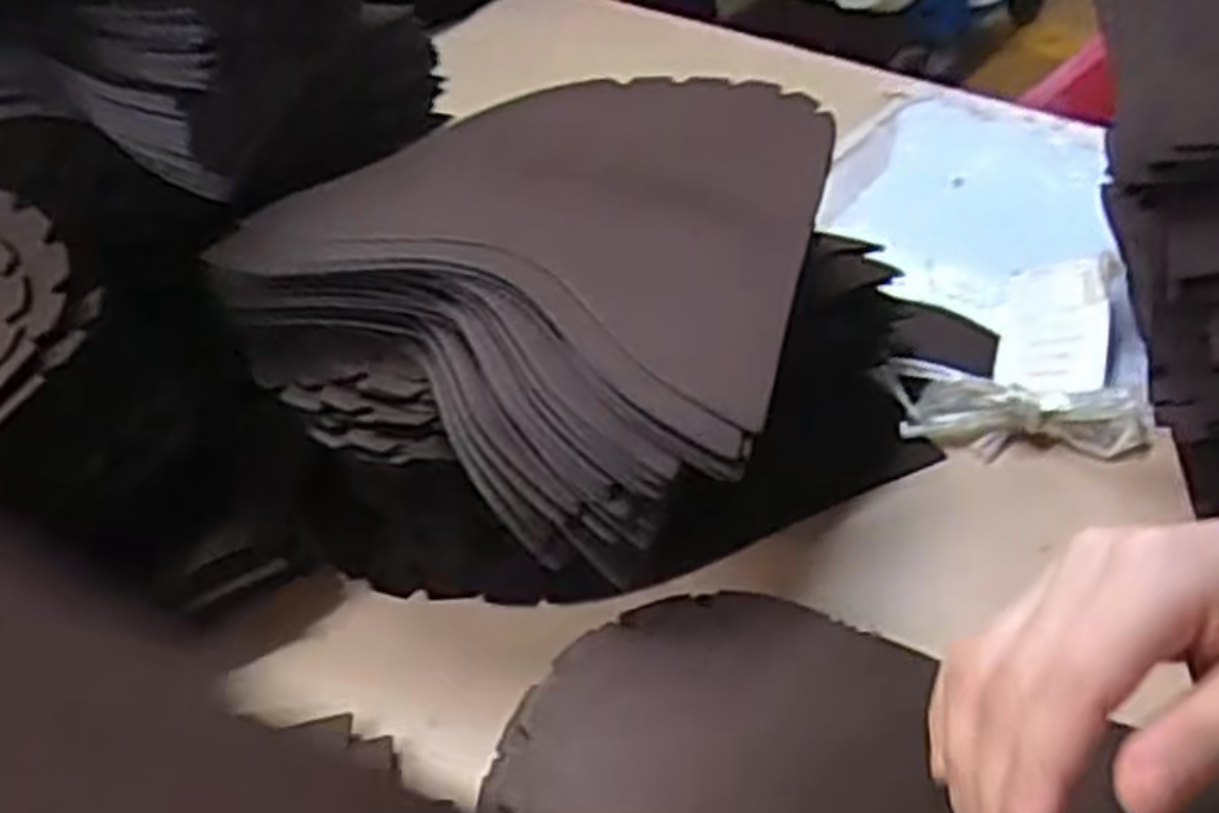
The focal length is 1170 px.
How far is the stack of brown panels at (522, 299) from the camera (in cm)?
54.1
